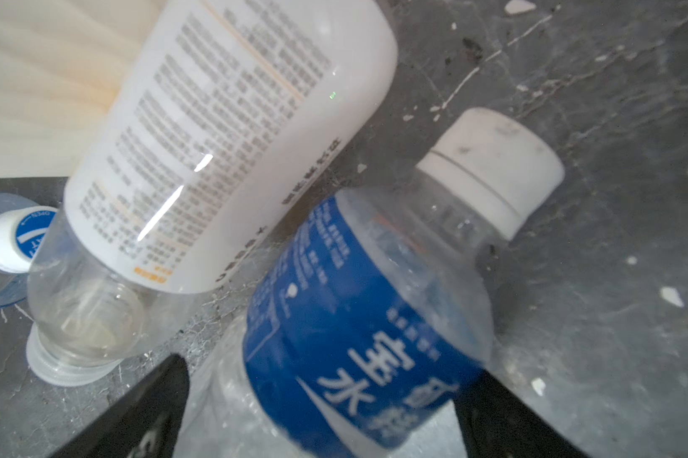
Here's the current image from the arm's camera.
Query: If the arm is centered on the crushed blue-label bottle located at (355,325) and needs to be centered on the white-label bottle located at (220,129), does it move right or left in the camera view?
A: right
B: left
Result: B: left
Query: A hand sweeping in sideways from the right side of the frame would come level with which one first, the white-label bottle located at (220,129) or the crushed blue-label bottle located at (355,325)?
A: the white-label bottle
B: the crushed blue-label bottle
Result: B: the crushed blue-label bottle
